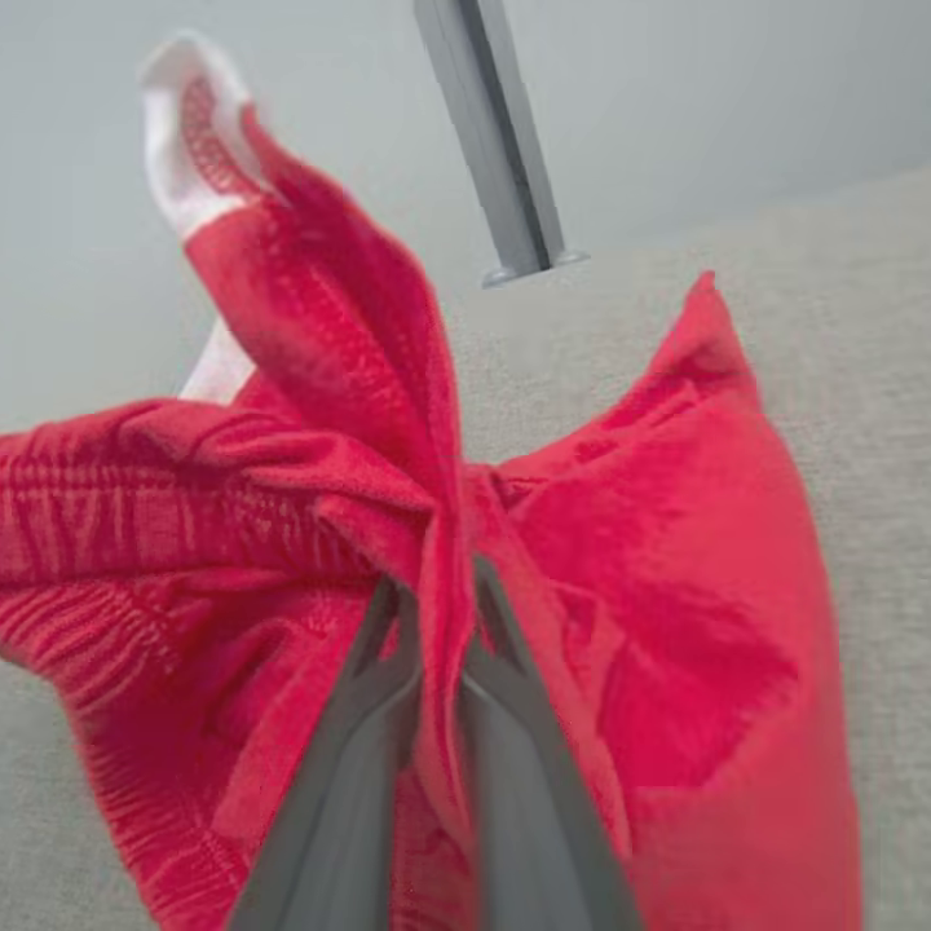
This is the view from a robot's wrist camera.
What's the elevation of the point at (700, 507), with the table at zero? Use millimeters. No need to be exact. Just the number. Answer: 20
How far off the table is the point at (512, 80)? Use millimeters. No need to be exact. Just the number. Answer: 32
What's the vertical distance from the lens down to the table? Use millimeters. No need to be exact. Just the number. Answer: 136
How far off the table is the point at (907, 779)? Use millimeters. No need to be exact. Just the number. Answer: 0
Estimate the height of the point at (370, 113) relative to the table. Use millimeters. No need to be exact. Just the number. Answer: 53
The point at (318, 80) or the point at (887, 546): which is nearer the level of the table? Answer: point at (887, 546)
